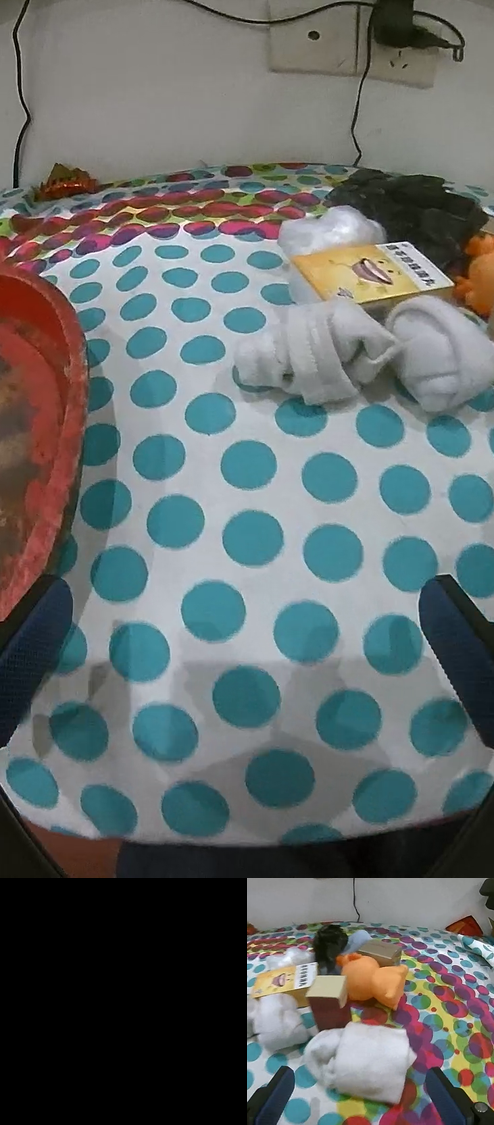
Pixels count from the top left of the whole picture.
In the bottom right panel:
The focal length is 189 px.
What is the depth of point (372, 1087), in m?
0.127
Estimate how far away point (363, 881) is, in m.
0.328
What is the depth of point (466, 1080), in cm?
14.9
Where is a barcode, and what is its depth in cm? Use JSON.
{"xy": [304, 975], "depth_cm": 21.8}
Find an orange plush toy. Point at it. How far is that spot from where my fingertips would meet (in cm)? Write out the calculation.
Where the fingertips would meet: at (360, 1066), depth: about 12.9 cm
Orange plush toy: at (374, 980), depth: about 19.2 cm
Forward = object depth - fingertip depth = 19.2 - 12.9 = 6.3 cm
Right of the fingertips: about 1.5 cm
Down from the fingertips: about -7.1 cm
Straight-line distance = sqrt(forward^2 + right^2 + down^2) = sqrt(6.3^2 + 1.5^2 + (-7.1)^2) = 9.6 cm
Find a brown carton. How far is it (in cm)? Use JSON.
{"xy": [380, 953], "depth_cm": 21.7}
